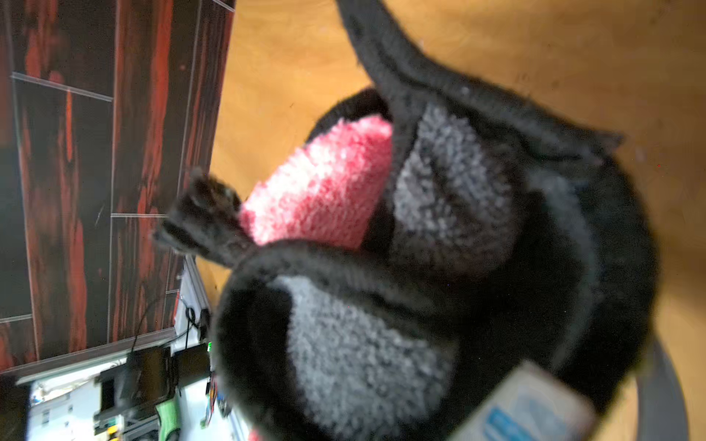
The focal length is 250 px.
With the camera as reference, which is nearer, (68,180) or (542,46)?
(542,46)

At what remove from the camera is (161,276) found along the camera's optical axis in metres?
0.672

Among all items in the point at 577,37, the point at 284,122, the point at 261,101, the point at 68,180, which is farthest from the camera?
the point at 68,180

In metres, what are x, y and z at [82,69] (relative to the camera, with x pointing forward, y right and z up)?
(0.425, -0.472, 0.239)

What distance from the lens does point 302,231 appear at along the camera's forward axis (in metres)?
0.060

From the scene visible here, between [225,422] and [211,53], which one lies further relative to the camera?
[211,53]

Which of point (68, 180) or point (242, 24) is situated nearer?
point (242, 24)

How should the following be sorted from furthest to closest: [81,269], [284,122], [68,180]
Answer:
[81,269]
[68,180]
[284,122]

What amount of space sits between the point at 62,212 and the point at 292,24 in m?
0.575

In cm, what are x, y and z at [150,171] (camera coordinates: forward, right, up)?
(55.4, -46.2, 9.8)

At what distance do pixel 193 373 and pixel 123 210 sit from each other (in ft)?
1.246

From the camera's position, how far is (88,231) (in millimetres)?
528

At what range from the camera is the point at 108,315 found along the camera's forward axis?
2.058ft

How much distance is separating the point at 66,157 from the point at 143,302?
38.4 cm

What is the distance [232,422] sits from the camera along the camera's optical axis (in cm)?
42.3

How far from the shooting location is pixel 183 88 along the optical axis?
52.5 cm

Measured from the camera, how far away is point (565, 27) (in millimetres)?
128

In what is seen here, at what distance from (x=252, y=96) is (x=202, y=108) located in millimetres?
257

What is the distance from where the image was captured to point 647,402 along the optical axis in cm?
10.3

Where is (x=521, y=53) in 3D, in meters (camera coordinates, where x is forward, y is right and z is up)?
(0.141, 0.095, 0.088)

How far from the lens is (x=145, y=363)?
1.259 ft

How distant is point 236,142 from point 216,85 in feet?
0.739

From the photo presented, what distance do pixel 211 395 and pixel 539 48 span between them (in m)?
0.619
